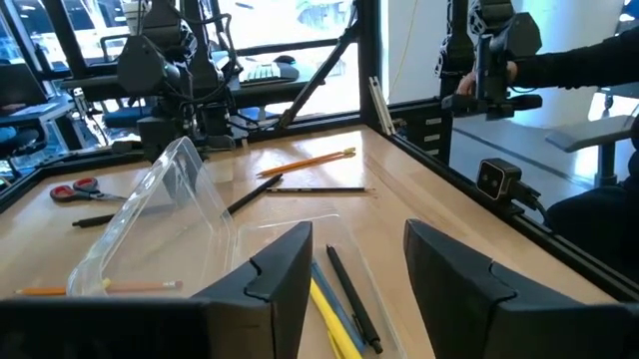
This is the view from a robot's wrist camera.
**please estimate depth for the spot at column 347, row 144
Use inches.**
It's roughly 28.0 inches from the lens.

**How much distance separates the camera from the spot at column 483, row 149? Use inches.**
About 112.3 inches from the camera.

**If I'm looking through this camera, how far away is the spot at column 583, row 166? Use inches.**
Around 94.3 inches.

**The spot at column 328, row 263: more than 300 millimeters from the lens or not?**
Yes.

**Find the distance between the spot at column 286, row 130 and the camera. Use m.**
Close to 0.788 meters.

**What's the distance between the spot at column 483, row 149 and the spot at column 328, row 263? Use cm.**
It's about 289.2 centimeters.

